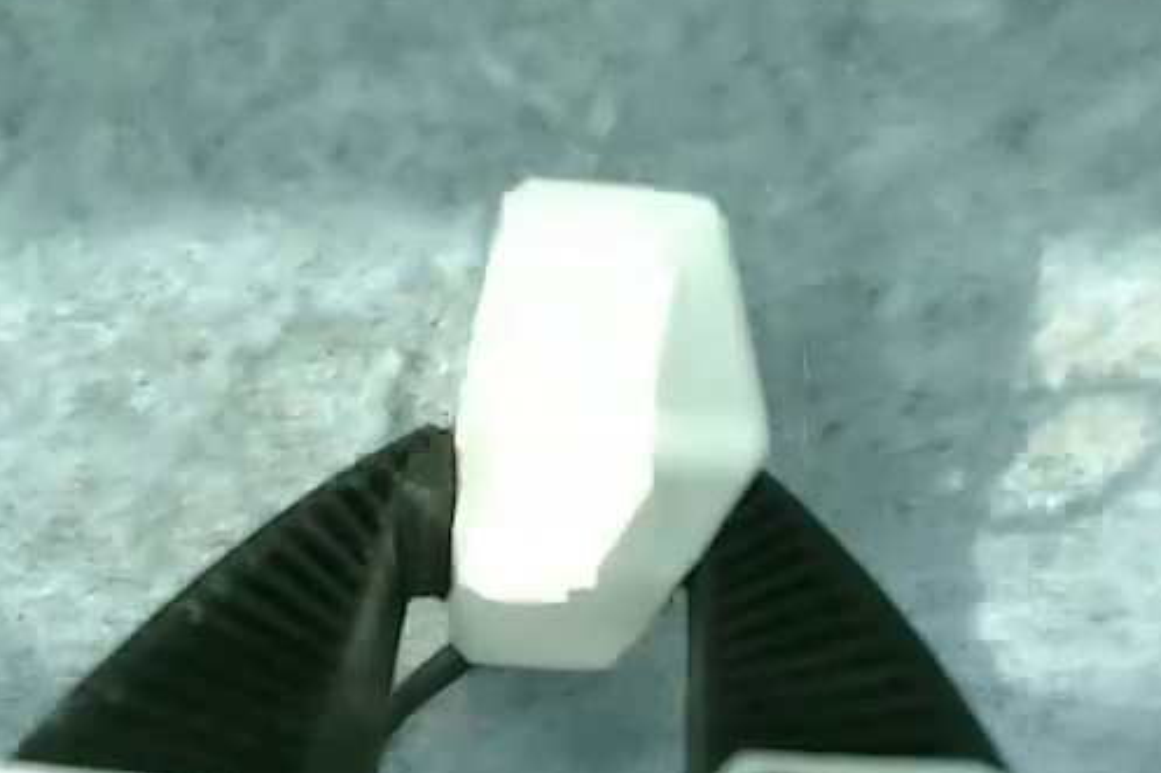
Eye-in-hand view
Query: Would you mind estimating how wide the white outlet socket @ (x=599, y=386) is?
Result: About 3 cm across.
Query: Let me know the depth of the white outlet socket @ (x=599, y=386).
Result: 11 cm, roughly.
